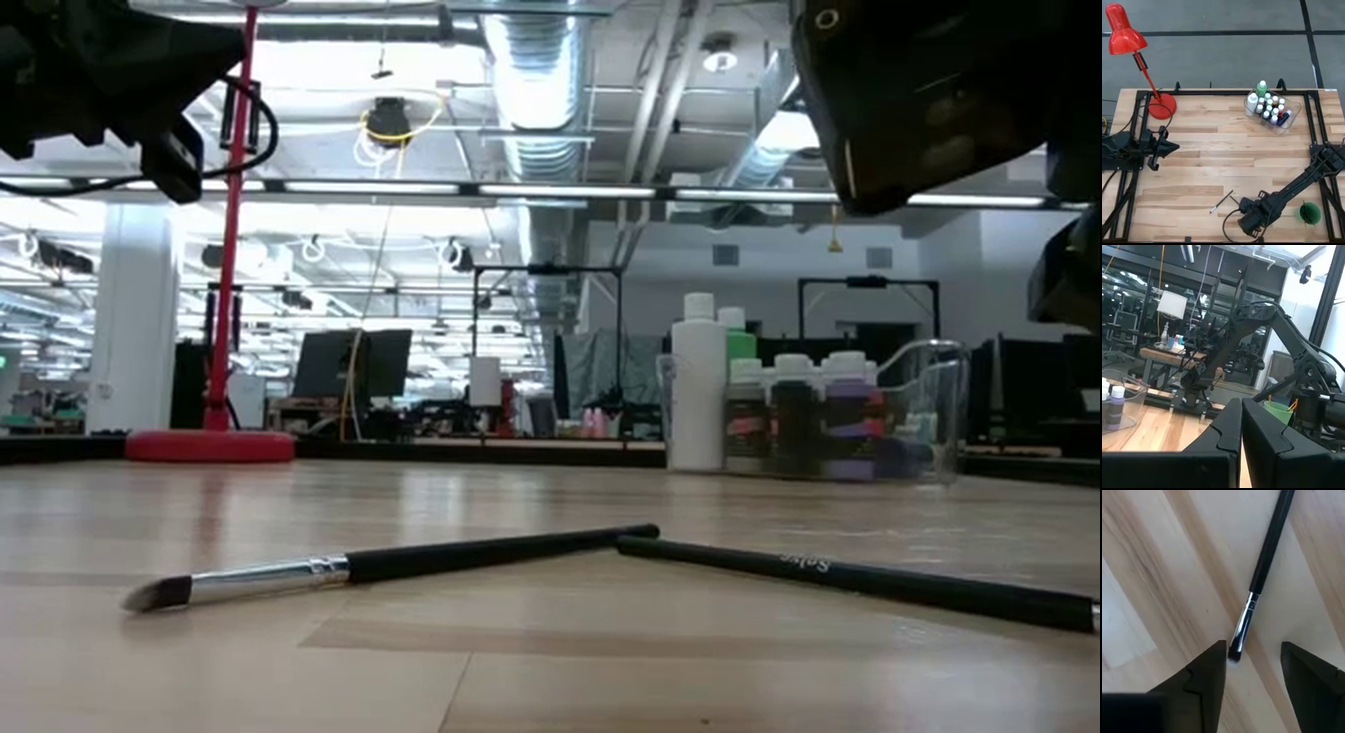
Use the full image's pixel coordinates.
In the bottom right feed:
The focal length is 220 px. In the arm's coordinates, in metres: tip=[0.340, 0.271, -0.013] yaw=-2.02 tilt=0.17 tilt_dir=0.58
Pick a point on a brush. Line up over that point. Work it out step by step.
Brush: at (1259, 578)
Where the gripper would land: (1255, 650)
Gap right in the picture ≈ 0.001 m
Gap up in the picture ≈ 0.036 m
Picture right, in the arm's axes = (cos(yaw), sin(yaw)) = (cos(-2.02), sin(-2.02)) = (-0.434, -0.901)
Picture up, in the arm's axes = (-sin(yaw), cos(yaw)) = (0.901, -0.434)
Move = gap right × picture right + gap up × picture up = 0.001 × (-0.434, -0.901) + 0.036 × (0.901, -0.434) = (0.032, -0.017) m
New position = tip + move = (0.340, 0.271) + (0.032, -0.017) = (0.372, 0.254) m
Length of the move = √(0.032² + (-0.017)²) = 0.036 m
Lined up already (within 0.02 m)? 0.036 ≥ 0.02, so no
